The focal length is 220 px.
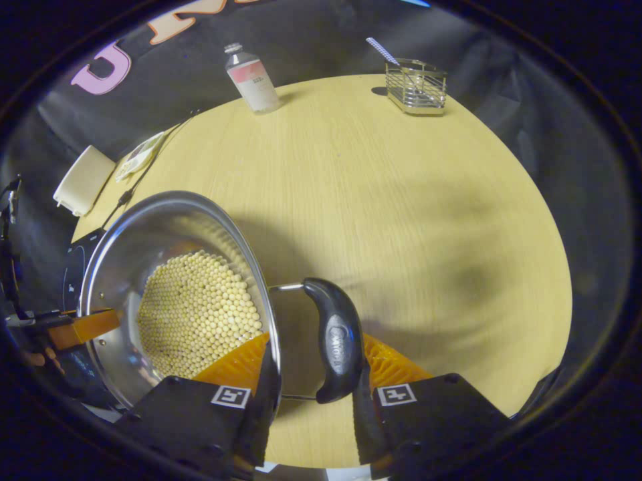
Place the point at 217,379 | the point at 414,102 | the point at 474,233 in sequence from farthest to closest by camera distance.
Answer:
the point at 414,102 → the point at 474,233 → the point at 217,379

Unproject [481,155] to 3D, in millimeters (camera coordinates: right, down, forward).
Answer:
(216, -130, 205)

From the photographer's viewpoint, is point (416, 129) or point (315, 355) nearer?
point (315, 355)

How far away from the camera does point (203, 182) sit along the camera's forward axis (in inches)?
10.58

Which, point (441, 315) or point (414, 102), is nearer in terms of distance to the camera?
point (441, 315)

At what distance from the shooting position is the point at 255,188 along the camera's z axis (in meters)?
0.239

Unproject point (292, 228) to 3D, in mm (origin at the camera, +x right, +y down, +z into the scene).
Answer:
(-27, -14, 205)

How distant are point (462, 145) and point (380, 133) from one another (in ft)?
0.383

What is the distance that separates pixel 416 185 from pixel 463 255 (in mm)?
94

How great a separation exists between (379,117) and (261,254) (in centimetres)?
27.6

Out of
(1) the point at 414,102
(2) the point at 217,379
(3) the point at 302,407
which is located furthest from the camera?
(1) the point at 414,102

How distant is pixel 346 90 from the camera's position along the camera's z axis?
0.326 m

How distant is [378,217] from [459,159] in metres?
0.149

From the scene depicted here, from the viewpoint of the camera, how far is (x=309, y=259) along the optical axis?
187 millimetres

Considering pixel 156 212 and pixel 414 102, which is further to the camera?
pixel 414 102

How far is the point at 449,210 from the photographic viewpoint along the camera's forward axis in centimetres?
18.3

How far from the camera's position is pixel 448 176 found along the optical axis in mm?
200

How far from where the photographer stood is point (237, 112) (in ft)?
1.193

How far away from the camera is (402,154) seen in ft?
0.732

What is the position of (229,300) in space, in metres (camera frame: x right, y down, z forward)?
(-0.081, 0.061, 0.172)

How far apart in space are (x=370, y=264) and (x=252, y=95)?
1.160ft

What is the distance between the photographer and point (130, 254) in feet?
0.571

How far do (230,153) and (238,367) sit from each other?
321 mm
